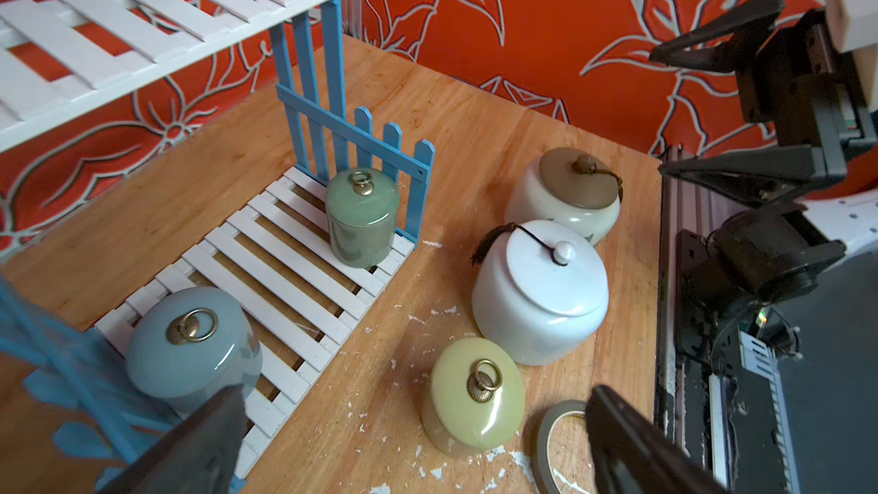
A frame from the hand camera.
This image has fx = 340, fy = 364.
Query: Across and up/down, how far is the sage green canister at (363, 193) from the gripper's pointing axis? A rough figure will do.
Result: 5 cm to the left / 6 cm down.
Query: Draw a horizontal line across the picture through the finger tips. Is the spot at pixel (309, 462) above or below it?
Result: Below.
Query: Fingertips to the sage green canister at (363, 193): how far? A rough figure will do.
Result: 28 cm.
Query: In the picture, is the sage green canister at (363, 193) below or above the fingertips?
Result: Above.
